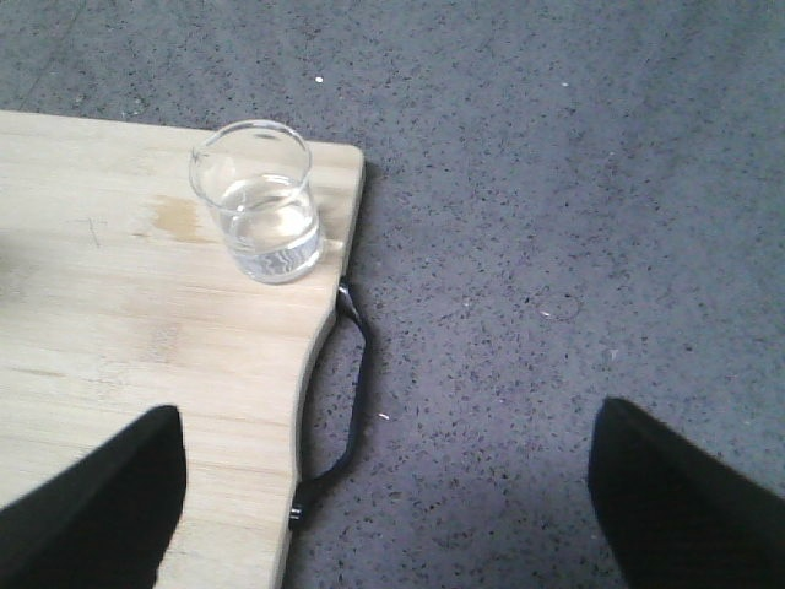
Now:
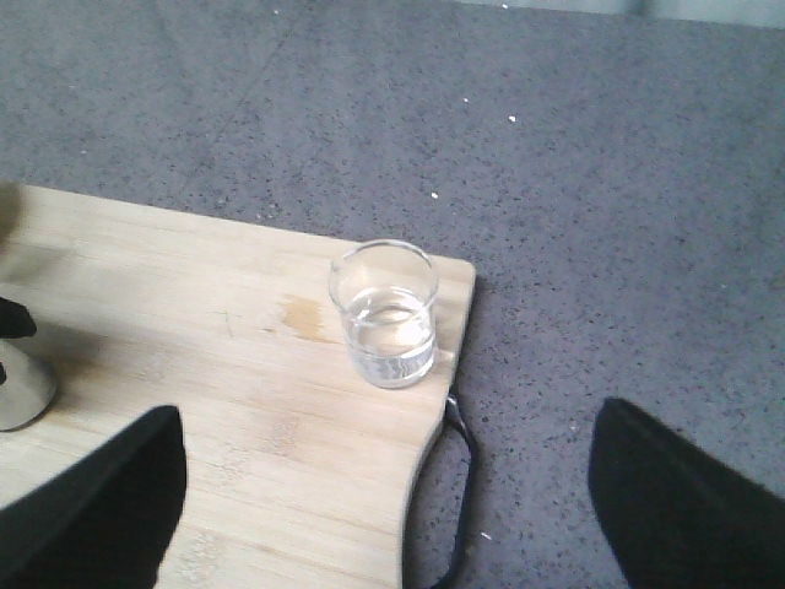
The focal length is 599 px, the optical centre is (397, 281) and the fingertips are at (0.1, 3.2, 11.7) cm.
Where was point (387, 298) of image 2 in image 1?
[265, 189]
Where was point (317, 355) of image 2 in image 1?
[194, 256]
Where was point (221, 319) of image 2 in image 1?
[84, 227]
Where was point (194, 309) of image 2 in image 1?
[53, 219]
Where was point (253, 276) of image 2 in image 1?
[117, 178]
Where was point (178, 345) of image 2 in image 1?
[38, 259]
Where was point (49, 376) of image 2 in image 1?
out of view
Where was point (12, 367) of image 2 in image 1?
out of view
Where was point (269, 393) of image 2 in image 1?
[144, 300]
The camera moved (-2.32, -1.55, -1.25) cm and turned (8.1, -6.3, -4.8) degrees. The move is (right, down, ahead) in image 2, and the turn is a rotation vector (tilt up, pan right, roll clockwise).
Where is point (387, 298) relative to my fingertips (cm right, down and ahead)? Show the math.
Same point in image 1: (265, 189)
Lens distortion: small
Corrected for the turn = (265, 189) rotated by (-8.1, 6.3, 4.8) degrees = (338, 268)
Parallax in x = 338 - 387 = -49 px
Pixels from centre = 338 - 397 = -59 px
Depth = (focal length · move right - pixels from centre · move ahead) / parallax = (599 · (-2.32) - (-59) · (-1.25)) / (-49) = (-1389.68 - 73.75) / (-49) = -1463.43 / (-49) = 29.9 cm
Right of the camera = (x - centre x) · depth / focal length = (387 - 397) · 29.9 / 599 = -0.5 cm
Down from the camera = (y - centre y) · depth / focal length = (298 - 281) · 29.9 / 599 = 0.8 cm
From the fingertips = (right, down, depth) - fingertips = (-0.5, 0.8, 29.9) - (0.1, 3.2, 11.7) = (-0.6, -2.4, 18.2) cm
Between the fingers? no
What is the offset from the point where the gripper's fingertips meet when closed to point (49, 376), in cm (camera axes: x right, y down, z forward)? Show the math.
Same point in image 1: out of view, so can't triangulate
Depth by eye ≈ 30.2 cm
Right of the camera ≈ -17.3 cm
Down from the camera ≈ 4.7 cm
From the fingertips = (right, down, depth) - fingertips = (-17.3, 4.7, 30.2) - (0.1, 3.2, 11.7) = (-17.4, 1.5, 18.5) cm
Between the fingers? no
